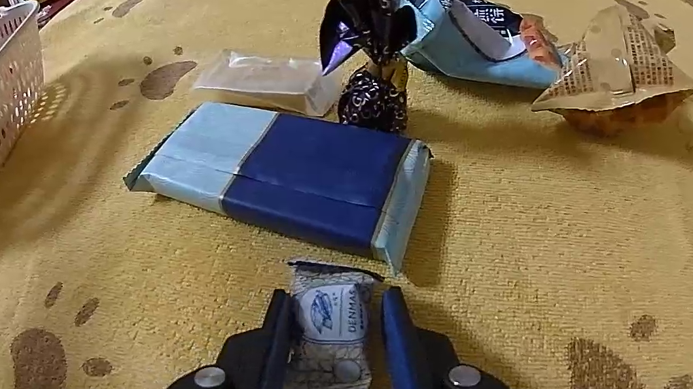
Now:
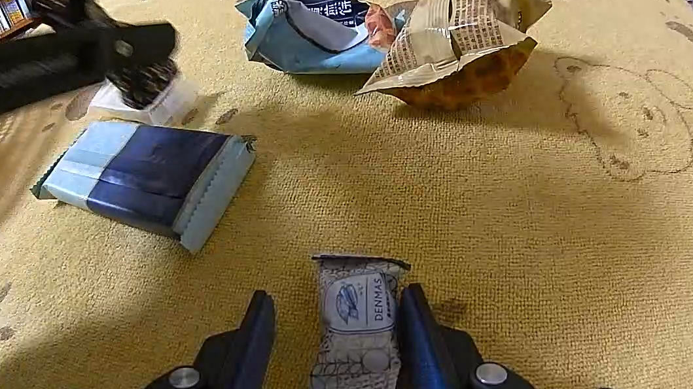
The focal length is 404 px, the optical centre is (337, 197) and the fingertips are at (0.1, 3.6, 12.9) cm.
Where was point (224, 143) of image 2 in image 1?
[408, 147]
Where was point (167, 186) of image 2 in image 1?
[351, 192]
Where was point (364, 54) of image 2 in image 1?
[531, 68]
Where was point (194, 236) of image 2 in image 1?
[394, 252]
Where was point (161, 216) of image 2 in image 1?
[353, 228]
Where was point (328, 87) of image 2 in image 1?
[482, 96]
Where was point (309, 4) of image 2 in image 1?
[468, 6]
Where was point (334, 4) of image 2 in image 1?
[486, 10]
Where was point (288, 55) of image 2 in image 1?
[451, 57]
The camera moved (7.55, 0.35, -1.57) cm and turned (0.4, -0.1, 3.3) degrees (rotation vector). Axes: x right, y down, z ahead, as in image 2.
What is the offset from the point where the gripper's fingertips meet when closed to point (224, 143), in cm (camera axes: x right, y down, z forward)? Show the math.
In image 1: (408, 147)
Lens distortion: small
Corrected for the turn = (408, 147) rotated by (-0.4, 0.1, -3.3) degrees = (406, 146)
Parallax in x = 406 − 224 = 182 px
Pixels from centre = 406 − 337 = 69 px
Depth = (focal length × move right − pixels from centre × move ahead) / parallax = (404 × 7.55 − 69 × (-1.57)) / 182 = (3050.2 − (-108.33)) / 182 = 3158.53 / 182 = 17.4 cm
Right of the camera ≈ -5.0 cm
Down from the camera ≈ -2.4 cm
Offset = (right, down, depth) − fingertips = (-5.0, -2.4, 17.4) − (0.1, 3.6, 12.9) = (-5.1, -6.0, 4.5) cm
Between the fingers? no
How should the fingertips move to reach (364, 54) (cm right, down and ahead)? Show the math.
In image 1: (531, 68)
Lens distortion: too large to triangulate
Estimated depth ≈ 18.6 cm
Right of the camera ≈ 1.3 cm
Down from the camera ≈ -6.9 cm
Offset = (right, down, depth) − fingertips = (1.3, -6.9, 18.6) − (0.1, 3.6, 12.9) = (1.2, -10.5, 5.7) cm
Between the fingers? no
